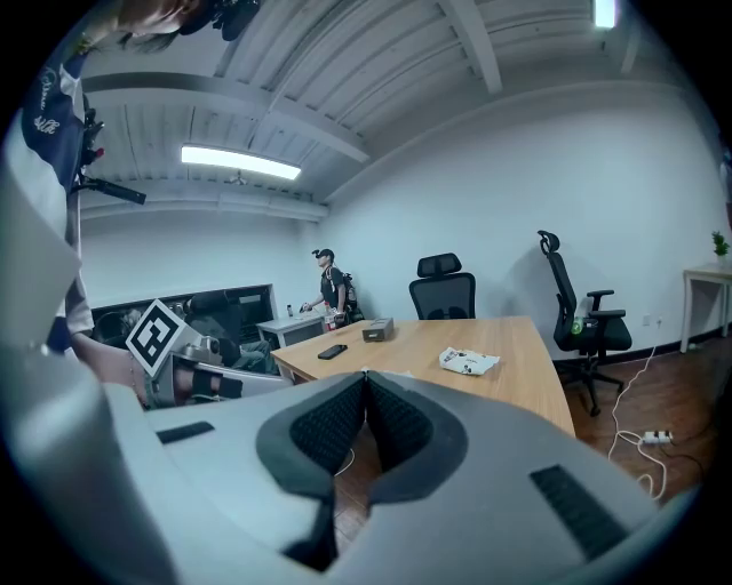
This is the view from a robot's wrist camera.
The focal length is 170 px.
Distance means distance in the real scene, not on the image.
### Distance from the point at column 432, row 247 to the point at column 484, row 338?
A string stretched from the point at column 484, row 338 to the point at column 432, row 247 would measure 136 cm.

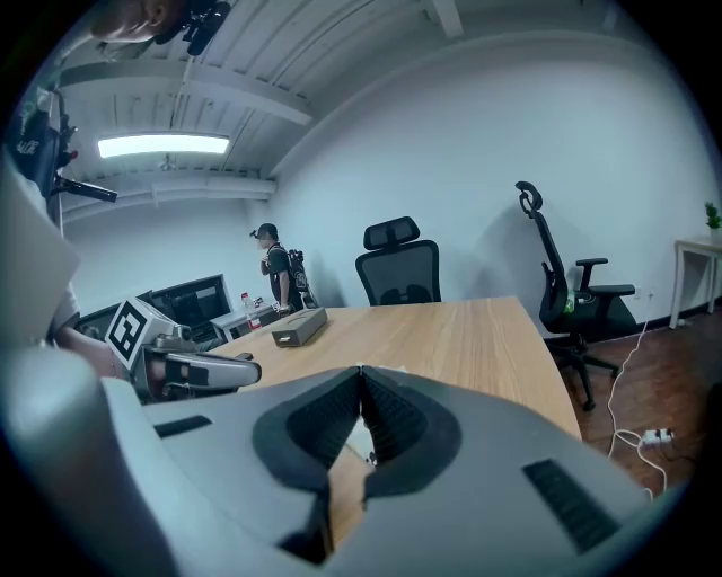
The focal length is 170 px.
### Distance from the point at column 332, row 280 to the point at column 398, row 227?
A string stretched from the point at column 398, row 227 to the point at column 332, row 280 would measure 121 cm.

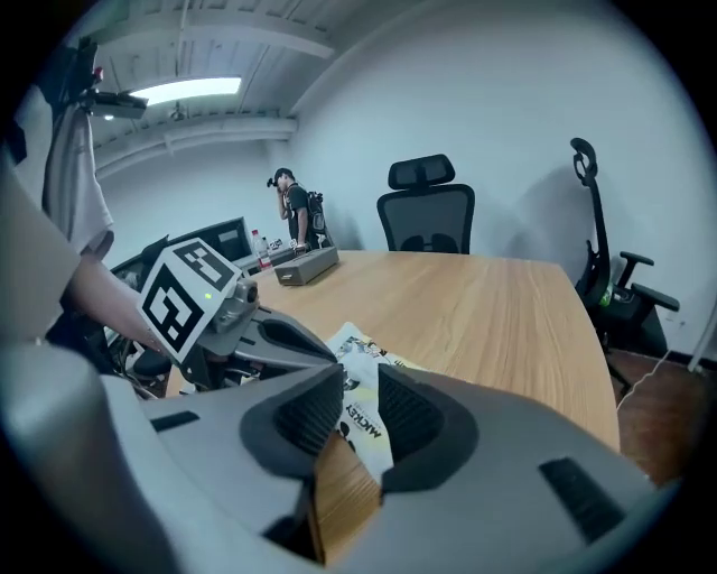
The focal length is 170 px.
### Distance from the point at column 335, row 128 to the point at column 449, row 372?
A string stretched from the point at column 449, row 372 to the point at column 335, row 128 would measure 223 cm.

